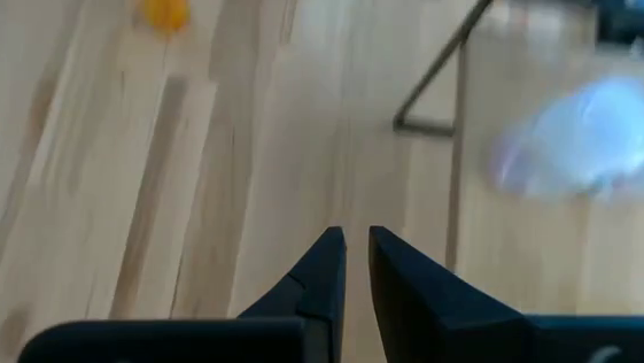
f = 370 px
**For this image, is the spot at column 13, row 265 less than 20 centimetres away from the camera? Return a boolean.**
false

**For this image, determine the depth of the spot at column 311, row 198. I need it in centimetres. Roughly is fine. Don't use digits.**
thirty-two centimetres

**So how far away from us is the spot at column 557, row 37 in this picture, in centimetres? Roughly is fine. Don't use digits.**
thirty-seven centimetres

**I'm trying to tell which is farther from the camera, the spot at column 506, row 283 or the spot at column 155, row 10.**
the spot at column 155, row 10

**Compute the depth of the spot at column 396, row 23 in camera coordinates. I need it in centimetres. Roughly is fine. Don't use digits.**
thirty-six centimetres

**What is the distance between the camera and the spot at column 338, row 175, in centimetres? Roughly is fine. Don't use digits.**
thirty-two centimetres

